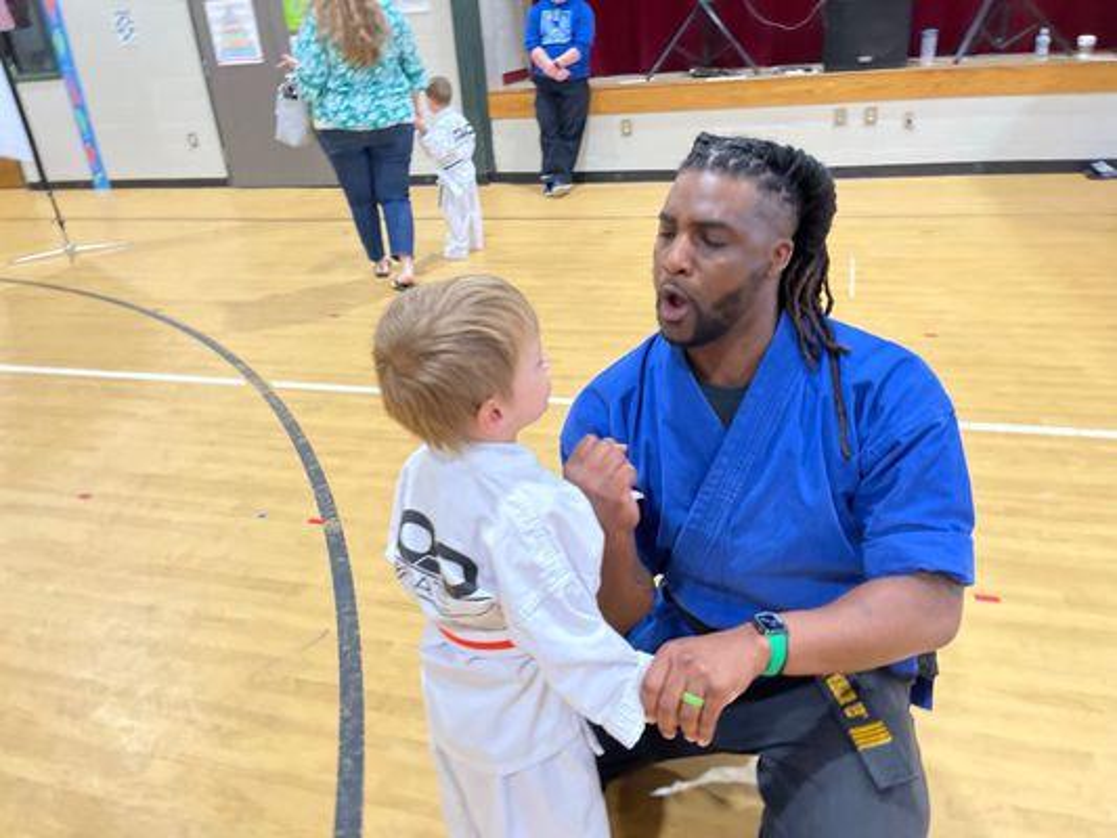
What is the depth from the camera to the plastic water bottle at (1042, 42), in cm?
568.4
